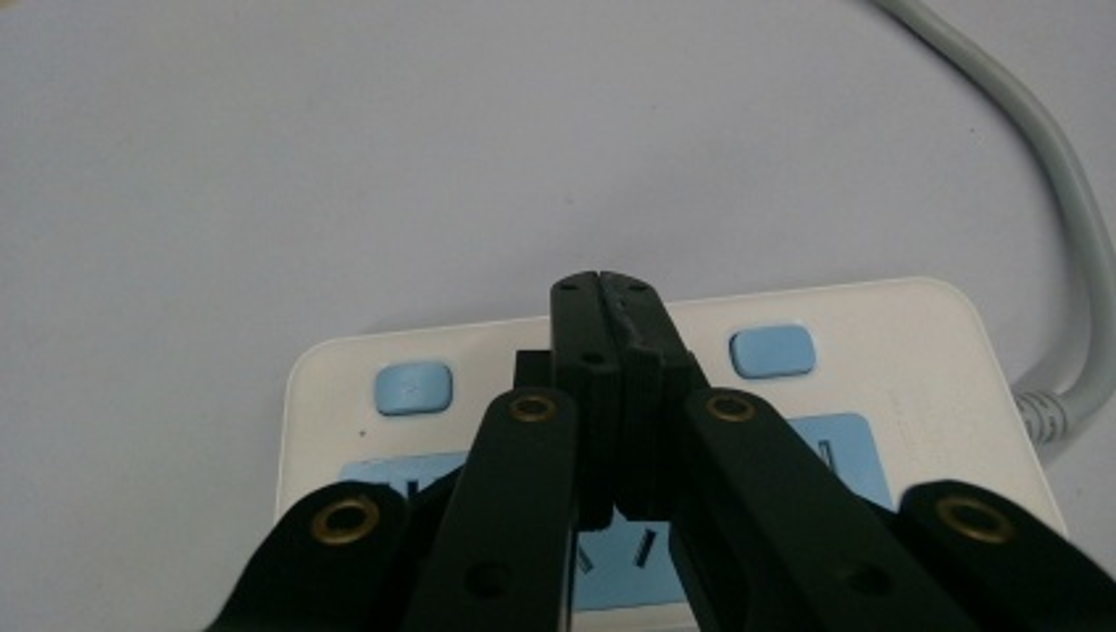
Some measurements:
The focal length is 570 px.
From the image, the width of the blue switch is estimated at 12 millimetres.
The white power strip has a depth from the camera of 128 millimetres.
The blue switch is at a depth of 134 millimetres.
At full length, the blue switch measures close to 18 millimetres.
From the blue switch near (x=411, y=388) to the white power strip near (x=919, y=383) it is 116 millimetres.
